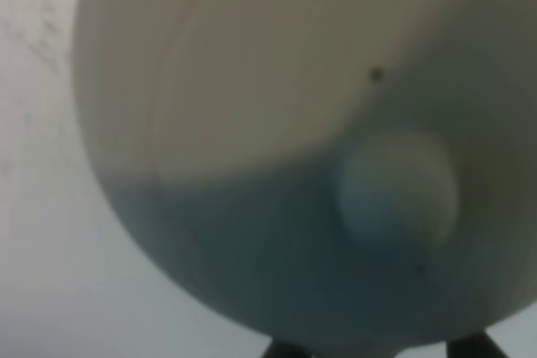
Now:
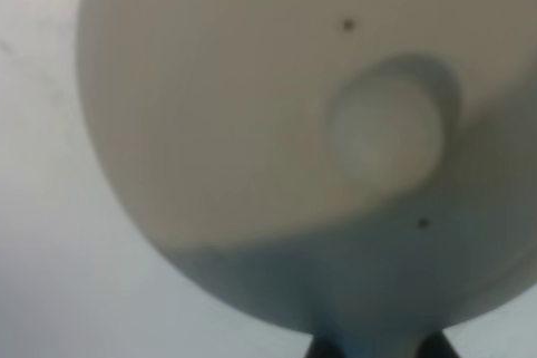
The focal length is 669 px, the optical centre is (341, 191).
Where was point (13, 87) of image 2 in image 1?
out of view
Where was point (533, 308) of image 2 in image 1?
out of view
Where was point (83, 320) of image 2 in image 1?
out of view
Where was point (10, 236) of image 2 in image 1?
[17, 318]
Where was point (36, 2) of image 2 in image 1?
out of view
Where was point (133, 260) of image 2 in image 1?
[142, 315]
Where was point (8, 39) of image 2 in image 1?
out of view
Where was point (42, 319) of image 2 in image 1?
out of view
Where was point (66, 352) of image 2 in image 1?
out of view
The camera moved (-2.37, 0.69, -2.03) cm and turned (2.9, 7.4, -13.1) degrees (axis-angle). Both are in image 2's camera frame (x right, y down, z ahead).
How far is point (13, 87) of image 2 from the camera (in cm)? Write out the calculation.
Match in image 1: out of view, so can't triangulate
Depth by eye ~ 16.3 cm
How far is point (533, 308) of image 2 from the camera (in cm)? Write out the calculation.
Match in image 1: out of view, so can't triangulate
Depth by eye ~ 20.0 cm
